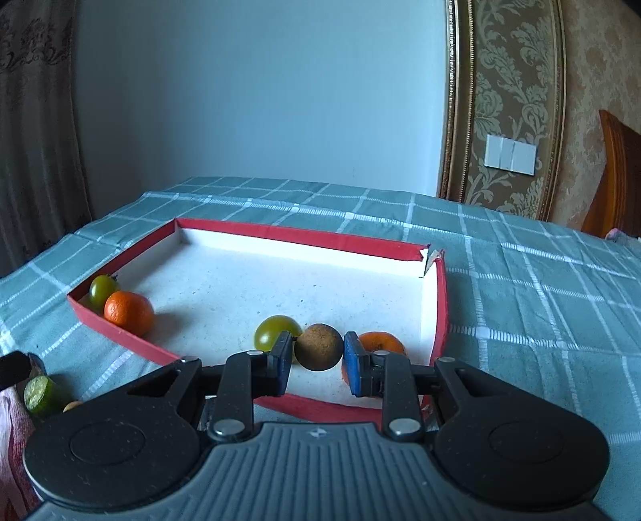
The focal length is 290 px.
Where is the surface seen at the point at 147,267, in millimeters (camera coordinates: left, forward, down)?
(199, 314, 0)

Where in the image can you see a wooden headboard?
[621, 172]

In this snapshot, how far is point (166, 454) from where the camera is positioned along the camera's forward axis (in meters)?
0.043

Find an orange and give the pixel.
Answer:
[381,343]

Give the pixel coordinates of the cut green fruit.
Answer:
(38, 395)

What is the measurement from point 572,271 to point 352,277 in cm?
33.6

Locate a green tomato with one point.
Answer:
[277,331]

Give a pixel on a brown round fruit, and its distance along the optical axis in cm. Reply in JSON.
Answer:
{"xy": [319, 345], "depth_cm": 13.9}

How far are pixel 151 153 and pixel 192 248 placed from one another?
0.695 meters

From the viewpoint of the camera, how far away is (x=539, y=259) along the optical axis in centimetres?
34.7

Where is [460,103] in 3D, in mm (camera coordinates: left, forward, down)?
(-365, 615, -416)

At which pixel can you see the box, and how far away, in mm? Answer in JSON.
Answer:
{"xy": [281, 235], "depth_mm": 329}

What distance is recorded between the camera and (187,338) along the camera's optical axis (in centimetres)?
22.4

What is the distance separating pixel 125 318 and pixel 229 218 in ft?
0.929

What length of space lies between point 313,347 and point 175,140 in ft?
2.960

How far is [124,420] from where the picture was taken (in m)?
0.050

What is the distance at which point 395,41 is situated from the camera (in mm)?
614

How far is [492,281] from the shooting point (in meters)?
0.298

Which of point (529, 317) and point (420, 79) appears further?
point (420, 79)

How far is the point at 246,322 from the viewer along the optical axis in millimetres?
245

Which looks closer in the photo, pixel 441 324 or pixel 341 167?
pixel 441 324

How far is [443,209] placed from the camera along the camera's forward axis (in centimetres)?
50.4

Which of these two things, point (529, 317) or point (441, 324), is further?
point (529, 317)
